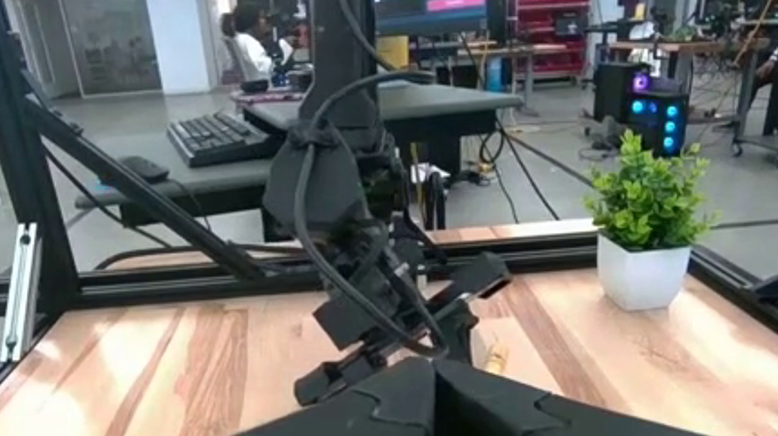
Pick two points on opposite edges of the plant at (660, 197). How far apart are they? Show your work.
True size: about 9.8 cm
Opposite edges: (594, 183), (700, 206)
Size in pixels = sqrt((700 - 594)^2 + (206 - 183)^2) = 108 px
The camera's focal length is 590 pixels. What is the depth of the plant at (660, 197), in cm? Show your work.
Depth = focal length * true size / size in pixels = 590 * 9.8 / 108 = 53.5 cm
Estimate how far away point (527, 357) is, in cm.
53.0
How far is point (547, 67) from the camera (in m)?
5.000
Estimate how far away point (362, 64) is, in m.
0.463
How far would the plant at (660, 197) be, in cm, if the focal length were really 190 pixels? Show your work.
Depth = focal length * true size / size in pixels = 190 * 9.8 / 108 = 17.2 cm
